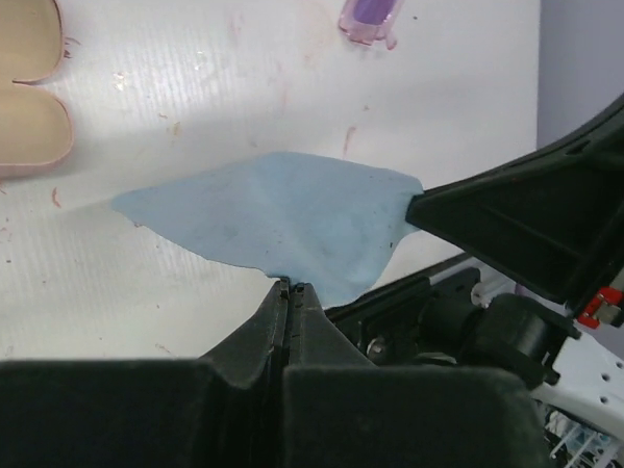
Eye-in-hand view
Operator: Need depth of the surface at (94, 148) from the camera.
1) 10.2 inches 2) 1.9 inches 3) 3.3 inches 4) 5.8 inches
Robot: 1
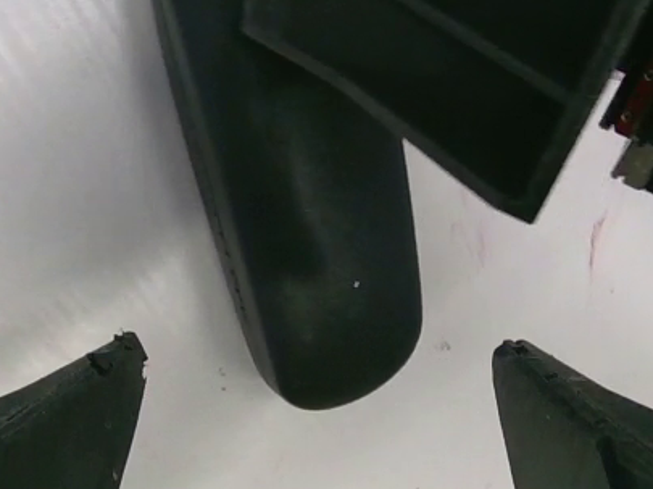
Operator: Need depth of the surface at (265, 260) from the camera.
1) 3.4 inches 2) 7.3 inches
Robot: 2
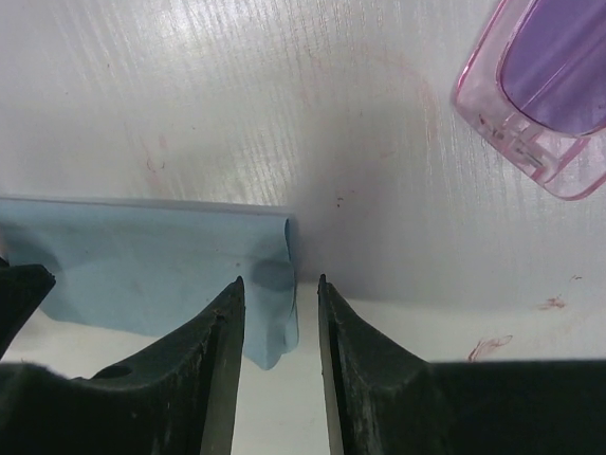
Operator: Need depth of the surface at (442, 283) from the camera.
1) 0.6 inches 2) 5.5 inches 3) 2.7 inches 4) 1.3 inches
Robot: 2
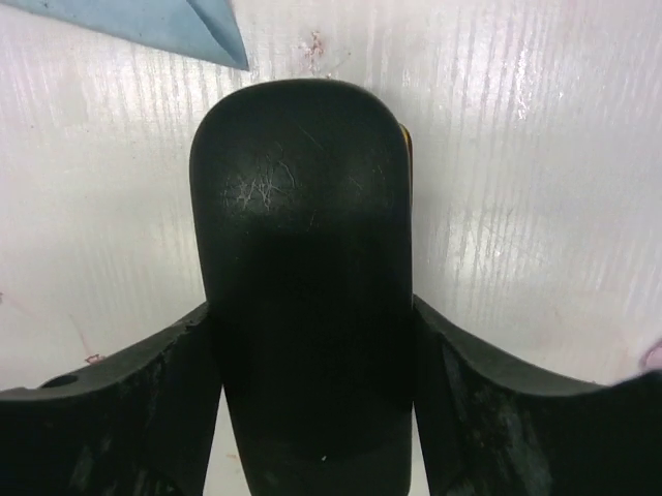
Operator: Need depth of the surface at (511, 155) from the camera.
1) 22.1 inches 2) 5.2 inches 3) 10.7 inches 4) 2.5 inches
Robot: 2
